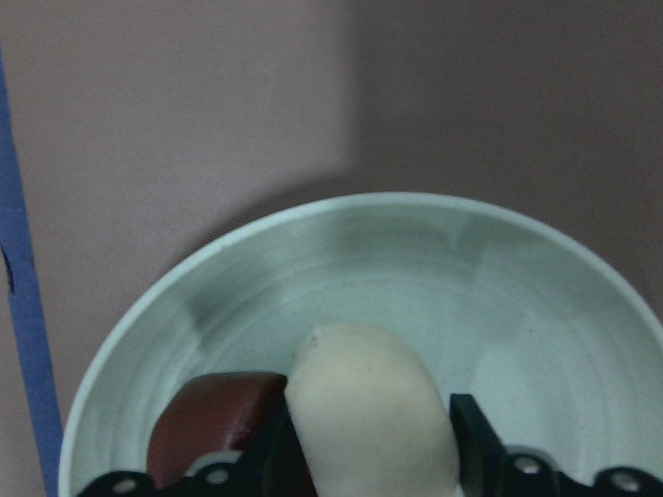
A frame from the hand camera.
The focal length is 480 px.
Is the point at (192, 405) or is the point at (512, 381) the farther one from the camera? point at (512, 381)
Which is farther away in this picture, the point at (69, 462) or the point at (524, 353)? point at (524, 353)
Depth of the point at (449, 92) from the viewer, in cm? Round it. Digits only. 15
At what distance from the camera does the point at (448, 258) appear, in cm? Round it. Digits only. 15
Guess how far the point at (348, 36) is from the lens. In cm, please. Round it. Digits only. 14
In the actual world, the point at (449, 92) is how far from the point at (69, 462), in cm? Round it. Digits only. 16
